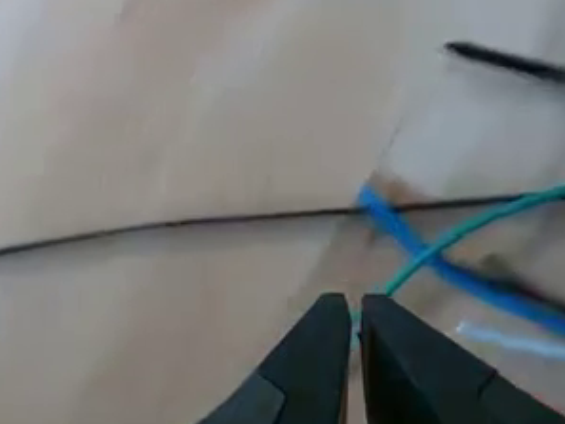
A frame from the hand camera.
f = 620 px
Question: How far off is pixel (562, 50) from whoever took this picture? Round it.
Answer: about 17 cm

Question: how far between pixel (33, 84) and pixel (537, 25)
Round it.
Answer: about 15 cm

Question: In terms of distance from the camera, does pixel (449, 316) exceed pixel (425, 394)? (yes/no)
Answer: yes

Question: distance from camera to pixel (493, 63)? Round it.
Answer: about 17 cm

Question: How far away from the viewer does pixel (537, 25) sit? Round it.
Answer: about 17 cm

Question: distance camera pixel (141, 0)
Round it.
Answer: about 19 cm

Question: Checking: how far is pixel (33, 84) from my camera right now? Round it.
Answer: about 19 cm

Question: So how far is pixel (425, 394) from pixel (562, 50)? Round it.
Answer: about 14 cm

